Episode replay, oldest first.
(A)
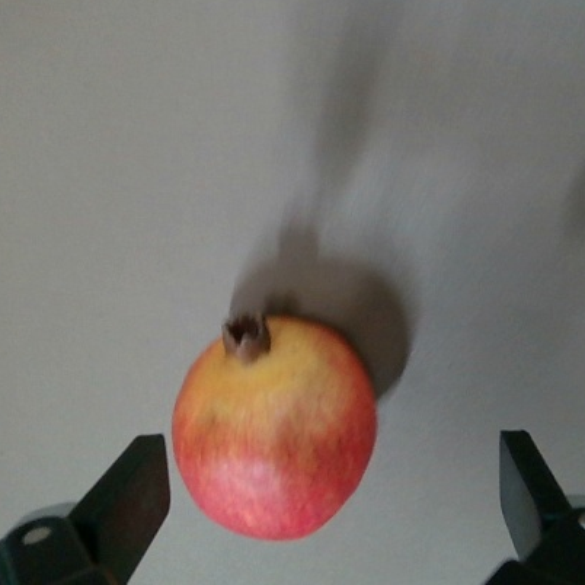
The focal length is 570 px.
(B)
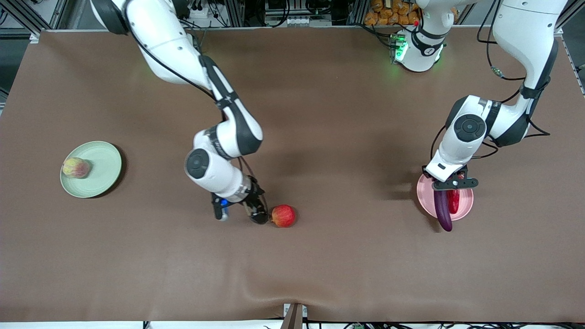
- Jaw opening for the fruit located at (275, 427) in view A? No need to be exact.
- ~7 centimetres
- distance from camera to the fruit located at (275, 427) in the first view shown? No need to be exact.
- ~18 centimetres
